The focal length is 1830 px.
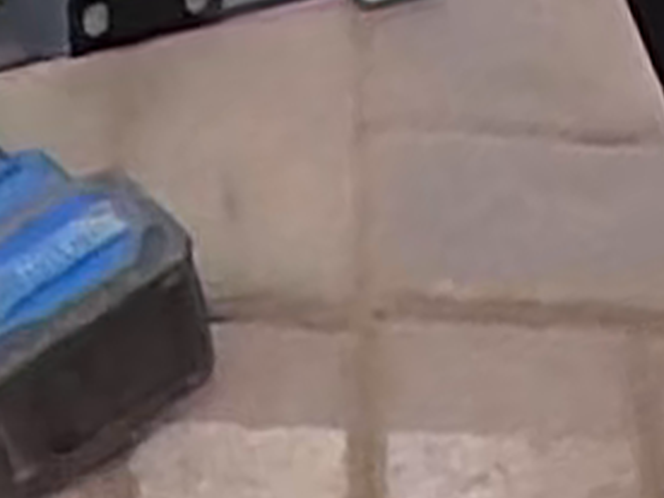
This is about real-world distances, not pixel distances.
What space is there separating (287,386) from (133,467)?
0.211ft

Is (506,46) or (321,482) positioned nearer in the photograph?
(321,482)

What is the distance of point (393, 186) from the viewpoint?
0.717 metres

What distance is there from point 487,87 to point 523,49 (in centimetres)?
2.8

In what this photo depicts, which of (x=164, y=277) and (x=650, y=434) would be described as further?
(x=650, y=434)

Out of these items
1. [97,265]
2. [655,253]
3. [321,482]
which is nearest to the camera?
[97,265]

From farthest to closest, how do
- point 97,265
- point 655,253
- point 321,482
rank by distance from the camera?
point 655,253 → point 321,482 → point 97,265

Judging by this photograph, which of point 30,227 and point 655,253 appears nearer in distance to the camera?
point 30,227

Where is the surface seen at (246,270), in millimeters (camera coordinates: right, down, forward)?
(-32, 8, 684)

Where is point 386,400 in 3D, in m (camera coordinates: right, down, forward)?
(0.019, 0.054, 0.658)

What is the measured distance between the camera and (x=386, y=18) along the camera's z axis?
30.66 inches

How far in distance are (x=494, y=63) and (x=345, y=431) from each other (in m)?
0.198

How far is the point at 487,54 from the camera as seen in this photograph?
0.773 meters

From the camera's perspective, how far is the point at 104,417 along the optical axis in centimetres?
60.1

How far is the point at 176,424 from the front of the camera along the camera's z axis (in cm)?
63.0

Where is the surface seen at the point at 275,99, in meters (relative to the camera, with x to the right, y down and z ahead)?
(-0.023, -0.060, 0.743)

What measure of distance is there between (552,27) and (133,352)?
27.9cm

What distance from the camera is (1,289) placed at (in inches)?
22.33

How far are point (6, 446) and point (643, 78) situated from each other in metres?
0.325

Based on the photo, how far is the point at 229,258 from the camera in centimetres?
68.5

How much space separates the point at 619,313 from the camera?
0.688m

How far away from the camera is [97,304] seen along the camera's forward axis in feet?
1.861

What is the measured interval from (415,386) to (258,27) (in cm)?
18.3
